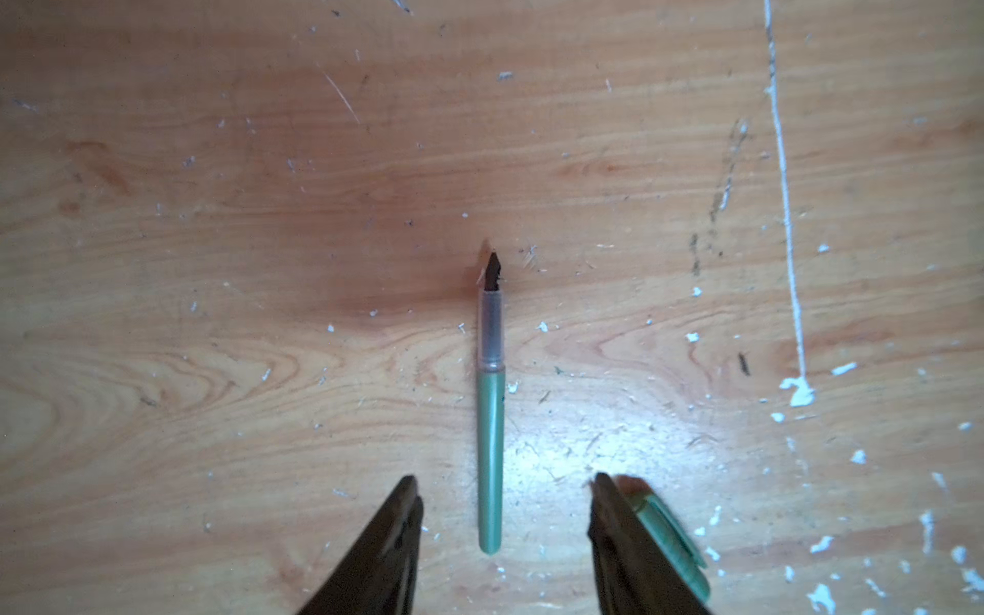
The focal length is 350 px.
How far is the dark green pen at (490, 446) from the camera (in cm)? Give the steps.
Physical size: about 12.3 cm
Edges: (490, 253), (490, 554)
Apparent size = 554 - 253 = 301 px
Depth = focal length * physical size / apparent size = 350 * 12.3 / 301 = 14.3 cm
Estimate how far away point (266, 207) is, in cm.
13.2
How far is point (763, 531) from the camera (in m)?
0.166
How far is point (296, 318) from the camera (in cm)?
14.0
